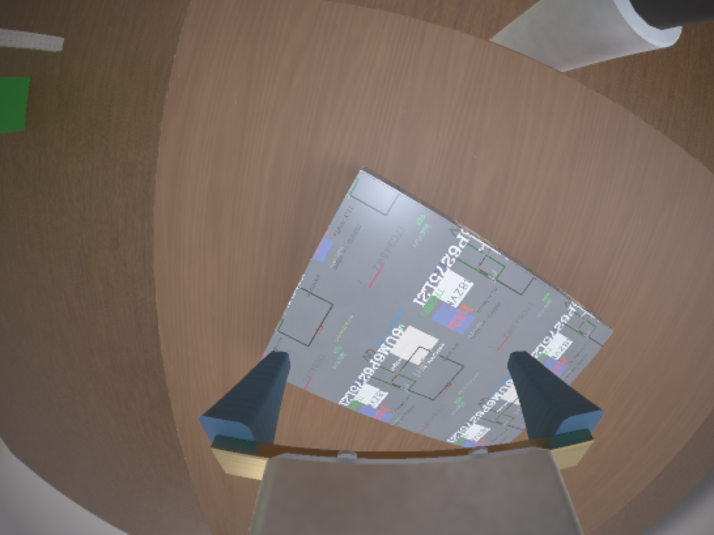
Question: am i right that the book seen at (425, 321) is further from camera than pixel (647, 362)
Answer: no

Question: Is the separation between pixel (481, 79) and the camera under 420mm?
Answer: yes

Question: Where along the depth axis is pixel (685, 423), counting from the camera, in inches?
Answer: Roughly 12.3in.

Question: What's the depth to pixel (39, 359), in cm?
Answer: Maybe 129.2cm.

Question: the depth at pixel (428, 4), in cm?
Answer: About 64.8cm from the camera.

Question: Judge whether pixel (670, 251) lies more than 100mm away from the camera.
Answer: yes

